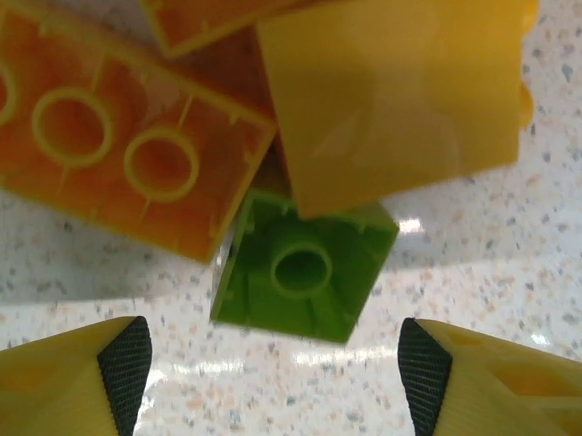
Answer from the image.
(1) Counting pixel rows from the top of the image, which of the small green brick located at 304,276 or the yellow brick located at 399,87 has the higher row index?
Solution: the small green brick
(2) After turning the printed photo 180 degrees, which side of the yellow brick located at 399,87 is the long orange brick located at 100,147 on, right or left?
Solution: right
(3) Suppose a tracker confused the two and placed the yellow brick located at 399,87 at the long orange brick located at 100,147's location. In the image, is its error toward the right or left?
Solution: left
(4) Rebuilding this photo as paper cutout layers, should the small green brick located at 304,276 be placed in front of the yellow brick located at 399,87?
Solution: no
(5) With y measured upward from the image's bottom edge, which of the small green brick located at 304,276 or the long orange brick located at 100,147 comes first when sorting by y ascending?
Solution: the small green brick
